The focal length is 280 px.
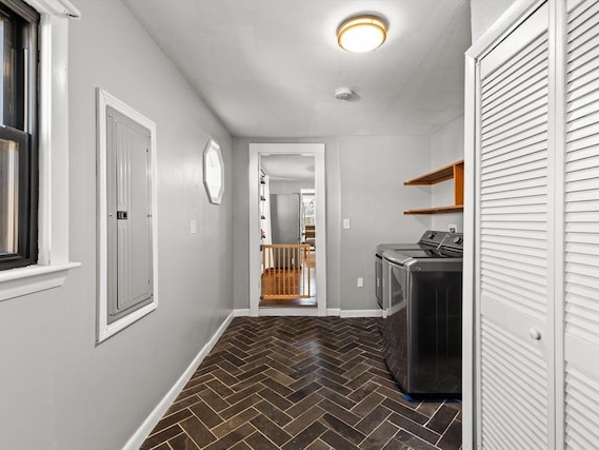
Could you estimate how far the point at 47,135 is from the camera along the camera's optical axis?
1.02 m

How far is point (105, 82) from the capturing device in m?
1.31

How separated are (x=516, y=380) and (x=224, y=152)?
3164 mm

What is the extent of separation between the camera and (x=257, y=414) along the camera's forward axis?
182cm

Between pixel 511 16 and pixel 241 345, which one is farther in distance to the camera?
pixel 241 345

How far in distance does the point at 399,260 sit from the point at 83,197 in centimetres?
186

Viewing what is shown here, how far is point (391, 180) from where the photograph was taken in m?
3.61

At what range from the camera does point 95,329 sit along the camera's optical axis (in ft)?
4.07

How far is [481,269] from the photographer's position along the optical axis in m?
1.27

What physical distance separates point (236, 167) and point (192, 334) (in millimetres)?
2134

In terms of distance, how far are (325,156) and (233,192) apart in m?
1.28

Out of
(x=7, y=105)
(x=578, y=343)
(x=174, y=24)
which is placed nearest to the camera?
(x=578, y=343)

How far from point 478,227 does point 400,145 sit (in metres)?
2.56

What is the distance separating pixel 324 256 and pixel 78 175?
2825 millimetres

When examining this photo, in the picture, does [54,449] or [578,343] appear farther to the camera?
[54,449]

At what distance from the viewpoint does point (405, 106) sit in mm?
2626

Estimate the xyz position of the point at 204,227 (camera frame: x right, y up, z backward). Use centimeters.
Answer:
(-86, -2, -261)

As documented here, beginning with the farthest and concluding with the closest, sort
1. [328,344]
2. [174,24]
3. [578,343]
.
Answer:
[328,344] → [174,24] → [578,343]

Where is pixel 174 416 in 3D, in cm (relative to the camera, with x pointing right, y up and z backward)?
(-79, -122, -182)

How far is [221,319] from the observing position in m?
3.13

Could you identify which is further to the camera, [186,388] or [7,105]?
[186,388]

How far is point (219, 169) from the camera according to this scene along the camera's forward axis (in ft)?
10.0

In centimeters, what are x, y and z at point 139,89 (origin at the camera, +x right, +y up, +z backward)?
(-87, 74, -158)
